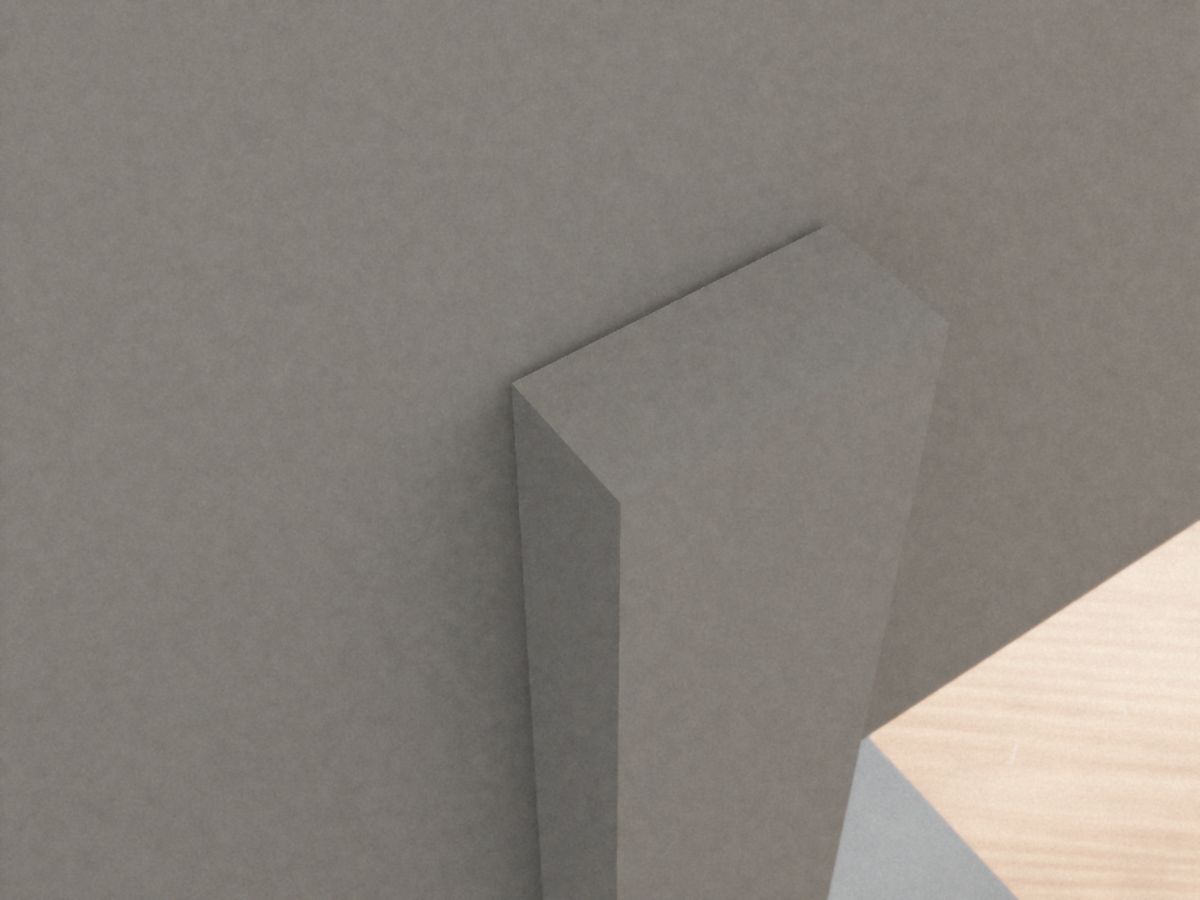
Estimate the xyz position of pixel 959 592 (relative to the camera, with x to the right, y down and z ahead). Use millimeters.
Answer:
(77, 31, 373)

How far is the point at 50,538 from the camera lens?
0.655ft

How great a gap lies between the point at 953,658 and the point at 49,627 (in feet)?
0.784

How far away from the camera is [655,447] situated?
0.222m

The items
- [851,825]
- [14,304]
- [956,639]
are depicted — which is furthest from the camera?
[851,825]

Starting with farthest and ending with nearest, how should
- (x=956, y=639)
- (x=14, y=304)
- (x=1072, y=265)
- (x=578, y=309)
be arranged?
(x=956, y=639), (x=1072, y=265), (x=578, y=309), (x=14, y=304)

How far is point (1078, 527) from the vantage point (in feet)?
1.278

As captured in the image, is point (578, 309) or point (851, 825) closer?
point (578, 309)

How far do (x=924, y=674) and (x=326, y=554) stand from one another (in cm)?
19.7

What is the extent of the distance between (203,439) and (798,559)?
0.093 meters

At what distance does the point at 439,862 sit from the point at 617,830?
4.5cm

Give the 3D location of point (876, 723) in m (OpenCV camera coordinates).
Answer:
(0.063, 0.062, 0.393)

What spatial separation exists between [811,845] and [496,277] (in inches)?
6.55

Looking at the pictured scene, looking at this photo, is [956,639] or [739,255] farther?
[956,639]

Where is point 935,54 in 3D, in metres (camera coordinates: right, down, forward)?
(0.047, -0.055, 0.241)

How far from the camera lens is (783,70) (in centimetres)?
22.4

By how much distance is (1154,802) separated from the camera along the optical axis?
1.650 ft

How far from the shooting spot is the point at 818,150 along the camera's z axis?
239 mm

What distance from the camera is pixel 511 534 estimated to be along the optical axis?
0.838 ft

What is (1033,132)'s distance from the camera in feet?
0.885

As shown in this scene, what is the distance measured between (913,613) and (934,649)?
24mm

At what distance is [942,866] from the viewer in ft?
1.571
